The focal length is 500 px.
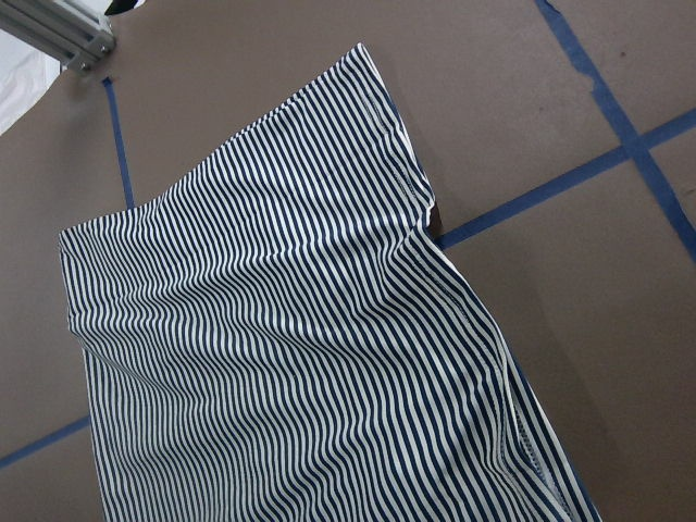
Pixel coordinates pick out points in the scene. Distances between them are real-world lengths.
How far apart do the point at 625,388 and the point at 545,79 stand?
0.644ft

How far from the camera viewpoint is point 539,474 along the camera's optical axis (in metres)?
0.277

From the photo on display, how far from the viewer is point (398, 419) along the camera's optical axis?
32.1 cm

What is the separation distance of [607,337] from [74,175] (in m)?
0.542

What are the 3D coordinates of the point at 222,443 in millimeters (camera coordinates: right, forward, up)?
(-97, 384, -141)

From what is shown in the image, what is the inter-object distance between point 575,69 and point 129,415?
44.0cm

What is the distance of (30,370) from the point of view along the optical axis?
52.2cm

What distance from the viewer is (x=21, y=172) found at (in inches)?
23.95

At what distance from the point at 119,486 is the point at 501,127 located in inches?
16.47

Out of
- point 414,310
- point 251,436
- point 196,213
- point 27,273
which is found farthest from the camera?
point 27,273

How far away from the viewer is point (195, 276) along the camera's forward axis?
16.96 inches

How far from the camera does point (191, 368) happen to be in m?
0.412

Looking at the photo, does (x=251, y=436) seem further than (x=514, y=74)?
Yes

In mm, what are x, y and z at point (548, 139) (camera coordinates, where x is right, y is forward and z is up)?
(126, 318, 76)

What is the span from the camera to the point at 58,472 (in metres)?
0.471

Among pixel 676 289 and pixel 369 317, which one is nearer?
pixel 676 289

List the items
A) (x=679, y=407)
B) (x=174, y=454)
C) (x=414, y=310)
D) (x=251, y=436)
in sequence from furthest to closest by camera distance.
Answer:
(x=174, y=454) > (x=251, y=436) > (x=414, y=310) > (x=679, y=407)

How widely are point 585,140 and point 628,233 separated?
0.063 meters

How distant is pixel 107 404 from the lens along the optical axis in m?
0.457

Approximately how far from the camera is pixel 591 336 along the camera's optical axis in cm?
28.5

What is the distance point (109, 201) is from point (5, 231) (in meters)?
0.185

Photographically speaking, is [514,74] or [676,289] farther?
[514,74]

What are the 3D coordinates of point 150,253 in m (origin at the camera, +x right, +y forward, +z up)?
(-0.183, 0.463, 0.005)
